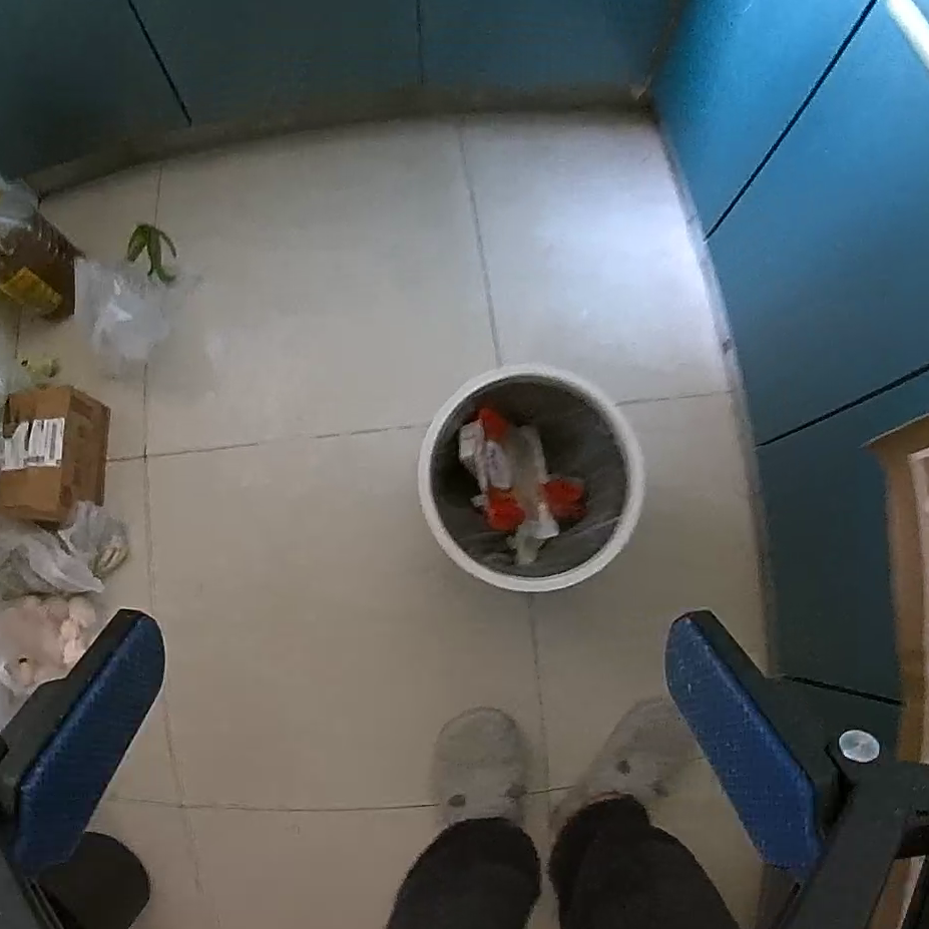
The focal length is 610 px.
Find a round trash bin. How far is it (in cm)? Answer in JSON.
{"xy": [586, 440], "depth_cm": 72.6}
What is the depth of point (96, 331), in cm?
81.6
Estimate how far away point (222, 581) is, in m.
0.889
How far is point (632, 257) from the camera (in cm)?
97.2
